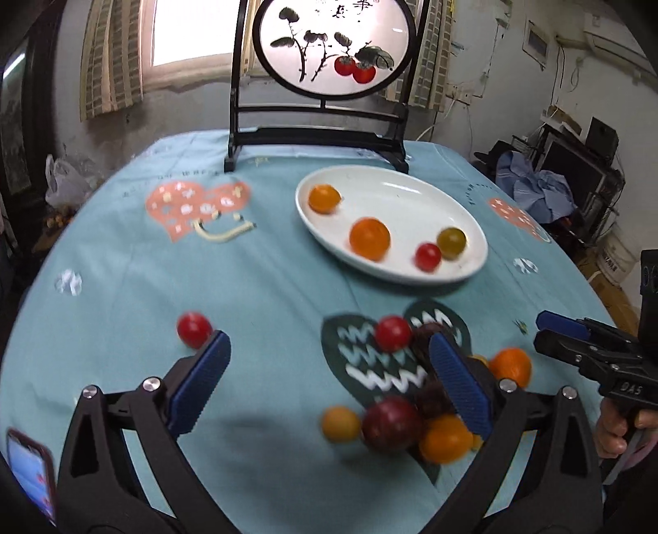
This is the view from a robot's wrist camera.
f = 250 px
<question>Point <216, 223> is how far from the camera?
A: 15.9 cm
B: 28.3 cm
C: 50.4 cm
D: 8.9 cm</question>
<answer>B: 28.3 cm</answer>
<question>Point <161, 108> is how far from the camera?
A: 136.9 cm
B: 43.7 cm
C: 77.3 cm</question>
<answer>C: 77.3 cm</answer>
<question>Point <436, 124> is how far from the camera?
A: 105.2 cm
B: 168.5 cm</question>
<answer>A: 105.2 cm</answer>
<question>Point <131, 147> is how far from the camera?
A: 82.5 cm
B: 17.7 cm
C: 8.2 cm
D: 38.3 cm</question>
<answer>A: 82.5 cm</answer>
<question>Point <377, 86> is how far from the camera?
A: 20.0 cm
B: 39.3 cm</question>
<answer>B: 39.3 cm</answer>
